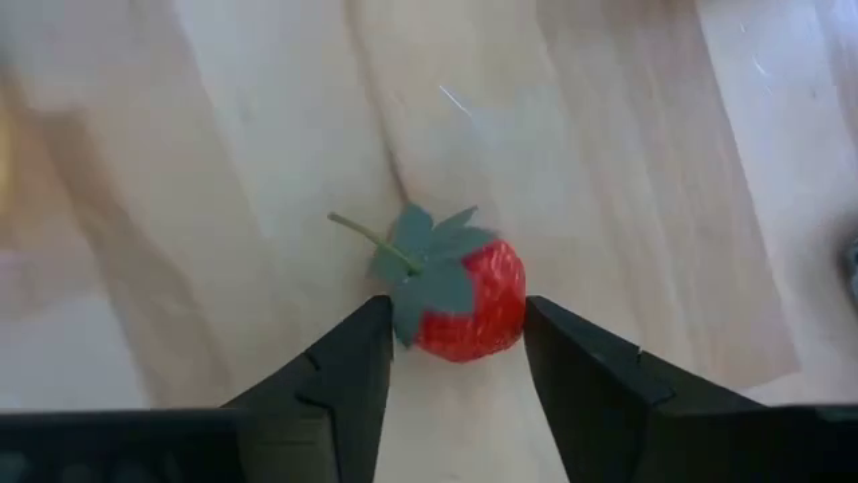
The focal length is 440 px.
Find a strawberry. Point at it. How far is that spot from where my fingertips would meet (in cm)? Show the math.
Where the fingertips would meet: at (469, 314), depth ≈ 10.9 cm
Strawberry: at (448, 267), depth ≈ 10.5 cm
Forward = object depth − fingertip depth = 10.5 − 10.9 = -0.4 cm
Right of the fingertips ≈ -0.5 cm
Down from the fingertips ≈ -1.2 cm
Straight-line distance = √(forward² + right² + down²) = √((-0.4)² + (-0.5)² + (-1.2)²) = 1.4 cm
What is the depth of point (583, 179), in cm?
12.1
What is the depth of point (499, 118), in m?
0.119
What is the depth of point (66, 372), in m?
0.116
